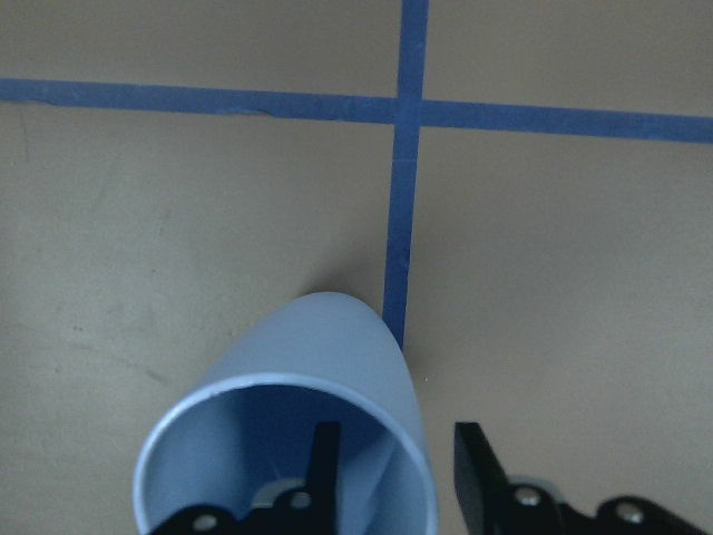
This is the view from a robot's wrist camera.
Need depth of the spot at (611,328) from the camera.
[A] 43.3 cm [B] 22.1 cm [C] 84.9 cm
B
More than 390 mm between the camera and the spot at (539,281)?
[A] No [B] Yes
A
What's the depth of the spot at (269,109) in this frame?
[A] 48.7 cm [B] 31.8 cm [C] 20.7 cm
C
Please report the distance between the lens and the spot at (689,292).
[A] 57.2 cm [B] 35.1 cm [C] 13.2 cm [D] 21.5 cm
D
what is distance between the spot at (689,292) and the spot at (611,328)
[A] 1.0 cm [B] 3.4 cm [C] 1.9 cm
B
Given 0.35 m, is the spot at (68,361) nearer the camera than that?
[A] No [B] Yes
B
